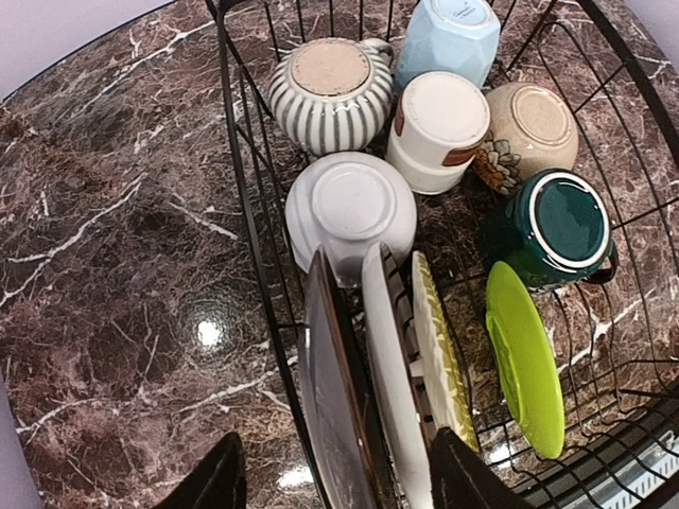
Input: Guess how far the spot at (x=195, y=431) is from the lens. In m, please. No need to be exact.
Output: 0.30 m
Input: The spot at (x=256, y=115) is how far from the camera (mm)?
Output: 356 mm
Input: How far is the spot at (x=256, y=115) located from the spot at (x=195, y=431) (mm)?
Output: 320 mm
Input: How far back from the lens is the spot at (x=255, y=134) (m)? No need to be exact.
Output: 0.35 m
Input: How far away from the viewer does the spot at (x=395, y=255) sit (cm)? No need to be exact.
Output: 26 cm
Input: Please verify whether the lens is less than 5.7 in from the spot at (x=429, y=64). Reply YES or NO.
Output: NO
